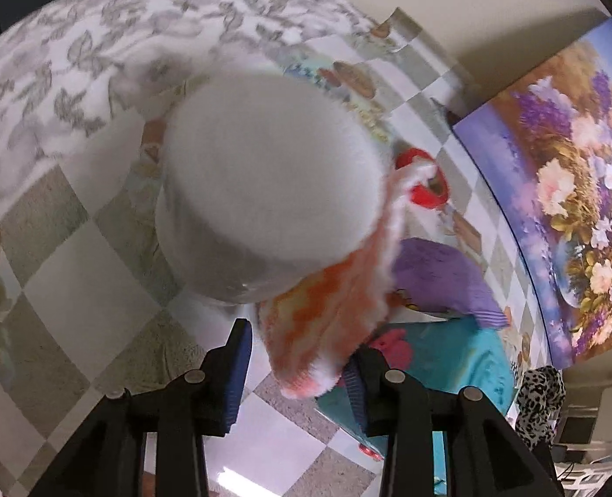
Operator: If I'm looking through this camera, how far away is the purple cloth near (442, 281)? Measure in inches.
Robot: 4.8 in.
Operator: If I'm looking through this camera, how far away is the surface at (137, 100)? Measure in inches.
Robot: 5.3 in.
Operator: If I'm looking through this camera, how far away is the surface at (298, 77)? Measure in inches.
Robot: 7.8 in.
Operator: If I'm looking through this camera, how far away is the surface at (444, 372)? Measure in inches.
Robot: 3.5 in.
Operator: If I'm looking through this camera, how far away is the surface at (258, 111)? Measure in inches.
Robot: 2.0 in.
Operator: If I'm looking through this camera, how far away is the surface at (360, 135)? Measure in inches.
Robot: 2.4 in.
